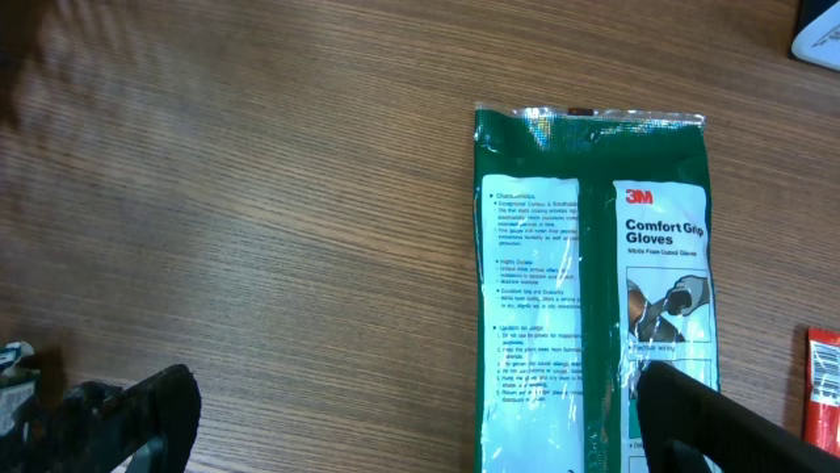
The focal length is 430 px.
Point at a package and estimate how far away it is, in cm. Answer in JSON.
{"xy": [593, 204], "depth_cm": 23.0}
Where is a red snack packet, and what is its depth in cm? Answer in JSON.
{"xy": [818, 419], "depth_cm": 22.9}
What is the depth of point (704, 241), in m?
0.233
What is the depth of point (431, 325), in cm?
23.0
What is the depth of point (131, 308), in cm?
22.3
